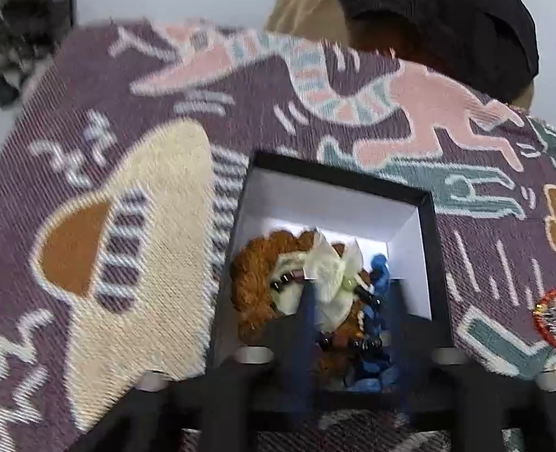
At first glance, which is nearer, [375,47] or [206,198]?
[206,198]

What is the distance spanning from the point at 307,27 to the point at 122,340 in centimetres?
47.8

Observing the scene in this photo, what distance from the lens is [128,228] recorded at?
0.657 feet

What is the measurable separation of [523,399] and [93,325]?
0.620 ft

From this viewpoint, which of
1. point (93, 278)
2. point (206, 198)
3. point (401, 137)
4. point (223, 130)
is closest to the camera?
point (93, 278)

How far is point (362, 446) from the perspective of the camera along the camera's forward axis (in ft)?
0.509

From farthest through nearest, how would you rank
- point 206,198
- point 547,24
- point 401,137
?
1. point 547,24
2. point 401,137
3. point 206,198

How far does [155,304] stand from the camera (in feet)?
0.589

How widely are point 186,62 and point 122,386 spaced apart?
0.270 metres

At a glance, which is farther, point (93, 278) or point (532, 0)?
point (532, 0)

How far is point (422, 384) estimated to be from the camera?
0.221 ft

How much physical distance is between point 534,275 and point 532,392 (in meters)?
0.251

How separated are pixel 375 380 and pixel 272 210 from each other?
0.114m

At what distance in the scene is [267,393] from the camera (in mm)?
72

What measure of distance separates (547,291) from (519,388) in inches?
9.94

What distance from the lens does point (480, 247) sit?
0.812ft

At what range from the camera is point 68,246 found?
0.600ft

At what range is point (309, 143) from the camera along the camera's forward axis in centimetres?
27.2

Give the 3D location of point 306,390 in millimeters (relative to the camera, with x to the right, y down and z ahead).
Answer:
(5, 37, 72)

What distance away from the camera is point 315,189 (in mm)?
193

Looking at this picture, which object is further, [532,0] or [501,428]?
[532,0]

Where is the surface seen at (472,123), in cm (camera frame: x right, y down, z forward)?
(22.9, -12.2, 35.4)

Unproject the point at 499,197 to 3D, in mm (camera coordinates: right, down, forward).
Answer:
(215, -25, 289)
